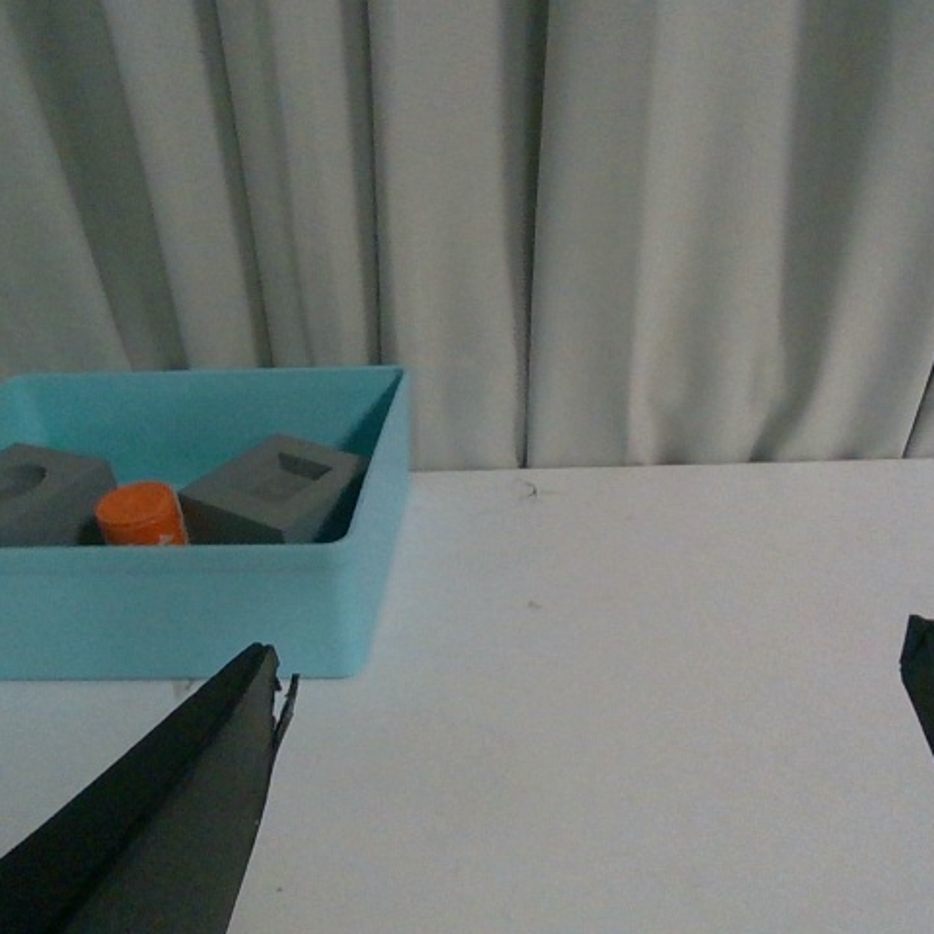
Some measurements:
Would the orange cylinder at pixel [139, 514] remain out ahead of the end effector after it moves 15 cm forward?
yes
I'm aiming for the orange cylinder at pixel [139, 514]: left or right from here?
left
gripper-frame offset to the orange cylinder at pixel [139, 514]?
left 22.3 cm, then down 18.1 cm, then forward 31.0 cm
